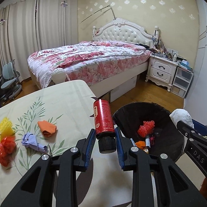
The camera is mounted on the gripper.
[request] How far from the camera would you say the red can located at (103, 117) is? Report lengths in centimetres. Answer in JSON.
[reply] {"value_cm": 11.5}
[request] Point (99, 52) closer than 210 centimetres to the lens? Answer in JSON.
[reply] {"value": true}
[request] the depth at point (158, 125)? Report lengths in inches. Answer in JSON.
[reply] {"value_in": 14.7}
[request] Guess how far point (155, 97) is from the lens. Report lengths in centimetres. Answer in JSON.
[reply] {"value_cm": 138.0}
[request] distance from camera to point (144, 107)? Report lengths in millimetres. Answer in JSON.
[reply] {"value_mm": 379}
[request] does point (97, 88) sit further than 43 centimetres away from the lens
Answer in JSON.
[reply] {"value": true}
